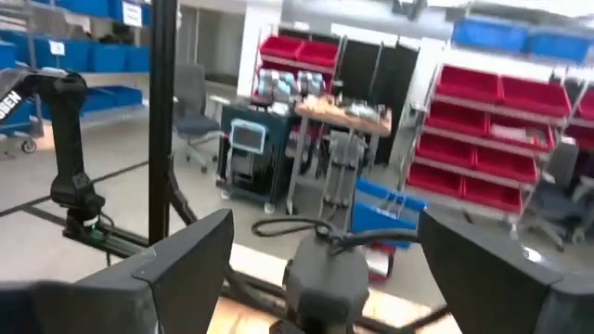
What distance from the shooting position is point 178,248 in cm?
7.2

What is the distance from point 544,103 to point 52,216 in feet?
13.30

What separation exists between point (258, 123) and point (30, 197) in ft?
5.80

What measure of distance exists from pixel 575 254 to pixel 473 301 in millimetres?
3720

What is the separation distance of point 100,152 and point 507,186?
411.4cm

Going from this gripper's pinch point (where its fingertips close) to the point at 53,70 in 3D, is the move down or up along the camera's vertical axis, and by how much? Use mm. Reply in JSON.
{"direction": "up", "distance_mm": 210}

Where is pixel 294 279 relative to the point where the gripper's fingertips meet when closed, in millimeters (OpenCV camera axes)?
(-13, 68, 122)

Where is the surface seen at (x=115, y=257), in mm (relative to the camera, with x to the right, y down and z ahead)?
(-449, 220, 732)

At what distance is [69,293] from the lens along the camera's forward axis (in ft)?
0.13

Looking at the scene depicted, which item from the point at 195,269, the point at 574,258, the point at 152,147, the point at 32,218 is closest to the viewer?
the point at 195,269

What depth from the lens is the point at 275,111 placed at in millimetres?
2392

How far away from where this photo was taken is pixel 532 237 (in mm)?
2877

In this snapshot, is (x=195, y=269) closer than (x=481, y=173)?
Yes

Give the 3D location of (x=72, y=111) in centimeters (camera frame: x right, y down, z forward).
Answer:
(-47.2, -11.8, 62.2)

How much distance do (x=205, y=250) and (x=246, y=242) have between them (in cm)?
218.1

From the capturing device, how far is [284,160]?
8.470 ft

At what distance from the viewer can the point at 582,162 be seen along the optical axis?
9.593 feet

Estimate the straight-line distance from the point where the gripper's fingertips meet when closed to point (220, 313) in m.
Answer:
0.61

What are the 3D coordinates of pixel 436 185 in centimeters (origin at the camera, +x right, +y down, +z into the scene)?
(141.3, 17.2, 304.3)

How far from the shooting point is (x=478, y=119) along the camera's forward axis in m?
2.87

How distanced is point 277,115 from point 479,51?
6.636ft

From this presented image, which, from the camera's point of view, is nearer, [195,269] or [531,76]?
[195,269]

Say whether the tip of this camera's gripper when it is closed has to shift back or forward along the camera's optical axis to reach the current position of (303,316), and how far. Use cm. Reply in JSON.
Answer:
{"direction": "forward", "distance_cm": 11.6}

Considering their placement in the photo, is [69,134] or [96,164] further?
[96,164]

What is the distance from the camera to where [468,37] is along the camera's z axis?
2.74 m

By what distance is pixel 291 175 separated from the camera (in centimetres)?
256.5

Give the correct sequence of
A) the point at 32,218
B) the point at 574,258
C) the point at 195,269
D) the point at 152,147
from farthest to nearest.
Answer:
the point at 574,258
the point at 32,218
the point at 152,147
the point at 195,269
